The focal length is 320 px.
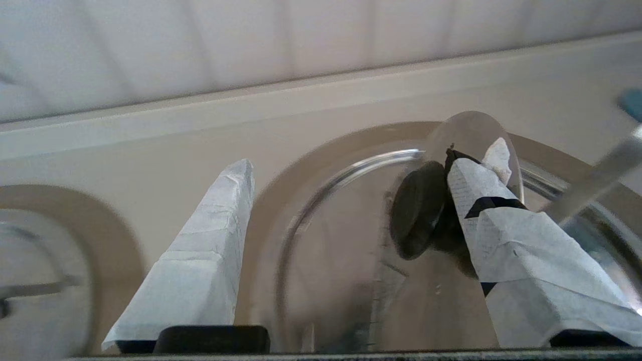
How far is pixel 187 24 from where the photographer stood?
11.14 inches

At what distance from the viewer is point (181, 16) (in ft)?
0.914

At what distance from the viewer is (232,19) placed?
0.935 feet

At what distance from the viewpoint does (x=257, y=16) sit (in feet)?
0.940

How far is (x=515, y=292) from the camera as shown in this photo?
7.4cm

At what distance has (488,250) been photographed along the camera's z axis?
8.7cm

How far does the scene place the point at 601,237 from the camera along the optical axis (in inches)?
8.34

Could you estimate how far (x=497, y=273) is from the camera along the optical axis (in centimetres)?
8.2
